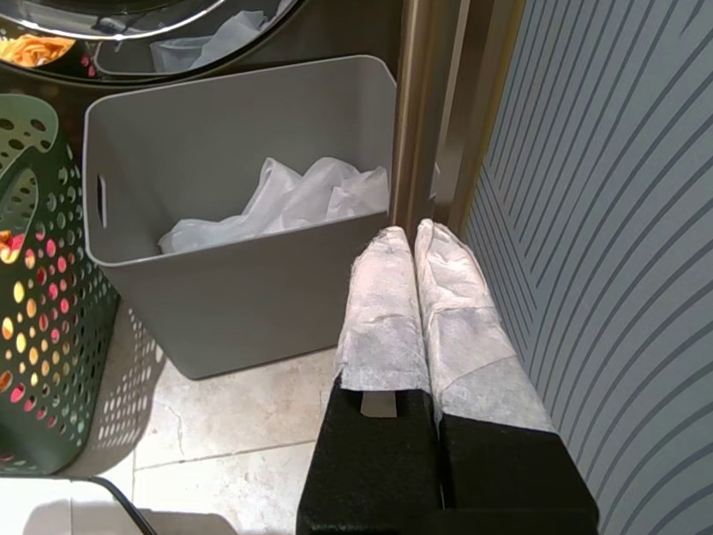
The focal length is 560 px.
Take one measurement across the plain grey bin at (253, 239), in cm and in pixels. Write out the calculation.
Actual size ≈ 36.8 cm
Endpoints: (226, 76), (273, 359)
Apparent size = √((273 − 226)² + (359 − 76)²) = 287 px
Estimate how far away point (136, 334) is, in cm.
80.3
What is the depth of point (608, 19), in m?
0.23
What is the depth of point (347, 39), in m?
0.69
